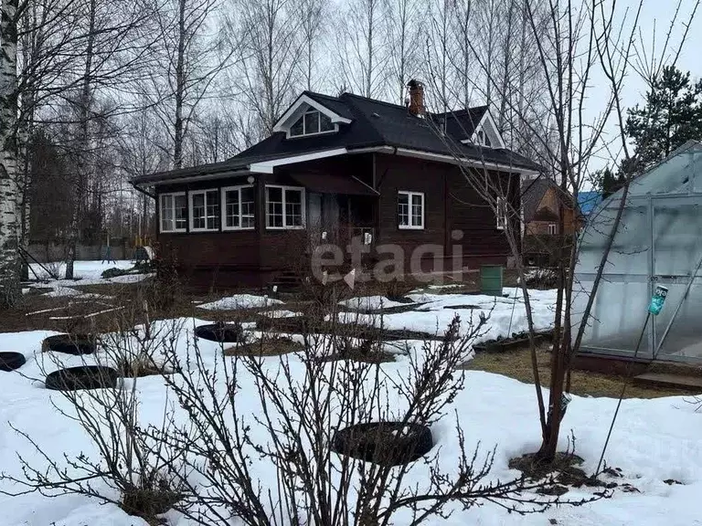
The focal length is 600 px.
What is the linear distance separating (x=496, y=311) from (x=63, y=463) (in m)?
8.14

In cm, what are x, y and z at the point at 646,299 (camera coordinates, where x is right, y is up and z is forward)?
(362, -45, 716)

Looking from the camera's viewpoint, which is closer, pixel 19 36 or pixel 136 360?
pixel 136 360

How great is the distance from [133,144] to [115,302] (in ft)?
97.3

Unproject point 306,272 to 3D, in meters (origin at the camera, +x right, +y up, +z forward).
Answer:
(-0.95, -0.21, 13.11)

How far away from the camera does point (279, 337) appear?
7224mm

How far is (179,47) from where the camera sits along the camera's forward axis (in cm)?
2267

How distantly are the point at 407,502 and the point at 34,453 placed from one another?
311 centimetres

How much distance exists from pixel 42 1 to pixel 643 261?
473 inches

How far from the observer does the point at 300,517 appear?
3.18m

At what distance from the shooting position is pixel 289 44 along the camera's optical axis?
28.9 meters

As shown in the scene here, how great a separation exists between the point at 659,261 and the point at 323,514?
238 inches

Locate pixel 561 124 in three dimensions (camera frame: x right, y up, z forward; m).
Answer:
(1.34, 0.88, 3.77)

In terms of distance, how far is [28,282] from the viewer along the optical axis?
20177 millimetres

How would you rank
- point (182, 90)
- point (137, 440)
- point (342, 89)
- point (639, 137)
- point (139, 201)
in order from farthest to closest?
point (139, 201)
point (342, 89)
point (182, 90)
point (639, 137)
point (137, 440)

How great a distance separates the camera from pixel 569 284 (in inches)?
151

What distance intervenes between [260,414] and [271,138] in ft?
59.8

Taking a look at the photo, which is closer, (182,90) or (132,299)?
(132,299)

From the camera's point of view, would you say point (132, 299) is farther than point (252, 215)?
No

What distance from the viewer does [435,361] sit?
260 cm

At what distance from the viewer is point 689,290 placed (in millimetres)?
6929

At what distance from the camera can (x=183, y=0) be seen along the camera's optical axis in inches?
875

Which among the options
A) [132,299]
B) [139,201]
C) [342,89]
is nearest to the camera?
[132,299]
